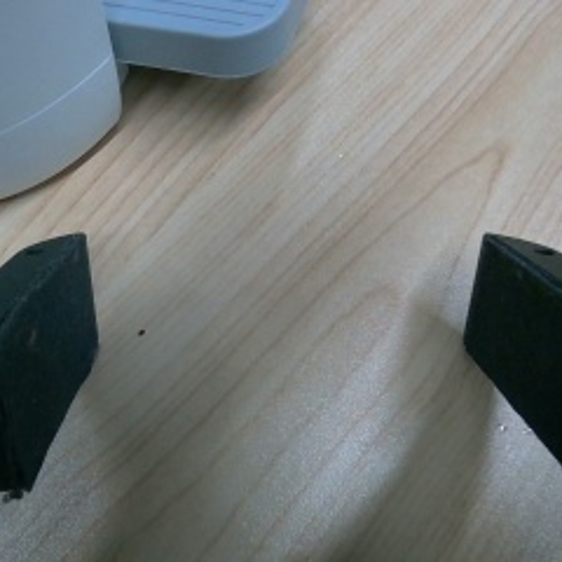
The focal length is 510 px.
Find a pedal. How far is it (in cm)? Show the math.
Location: (204, 29)
Opposite edges: (111, 38), (291, 38)
Size in pixels = 291 - 111 = 180 px
Real size ≈ 3.6 cm
Depth = focal length * real size / size in pixels = 510 * 3.6 / 180 = 10.2 cm
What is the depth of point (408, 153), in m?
0.123
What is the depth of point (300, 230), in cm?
11.3
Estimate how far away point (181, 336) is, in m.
0.103
